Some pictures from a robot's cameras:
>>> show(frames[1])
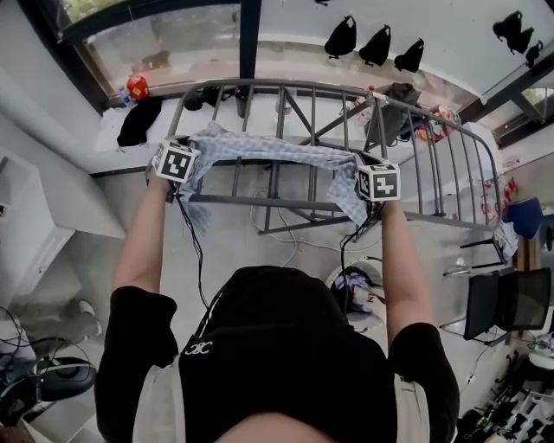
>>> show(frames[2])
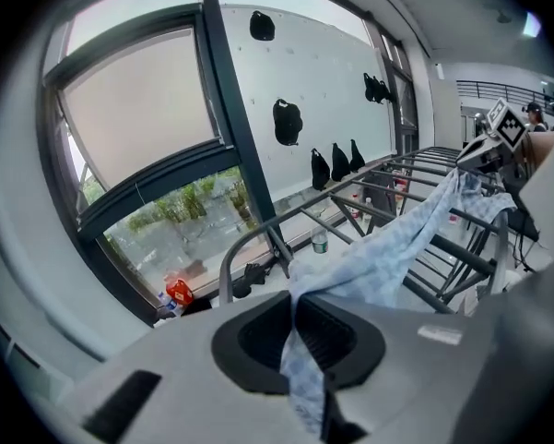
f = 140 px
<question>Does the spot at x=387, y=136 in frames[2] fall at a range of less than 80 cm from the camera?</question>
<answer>no</answer>
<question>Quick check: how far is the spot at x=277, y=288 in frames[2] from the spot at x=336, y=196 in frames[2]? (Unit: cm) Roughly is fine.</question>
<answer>They're about 57 cm apart.</answer>
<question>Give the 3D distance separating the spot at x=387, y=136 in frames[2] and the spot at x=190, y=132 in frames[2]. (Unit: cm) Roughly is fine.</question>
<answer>~173 cm</answer>
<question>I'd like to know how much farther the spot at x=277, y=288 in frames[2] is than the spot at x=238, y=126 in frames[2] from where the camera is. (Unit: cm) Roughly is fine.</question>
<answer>22 cm behind.</answer>
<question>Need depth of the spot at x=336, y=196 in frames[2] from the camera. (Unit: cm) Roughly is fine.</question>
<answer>It's 40 cm away.</answer>
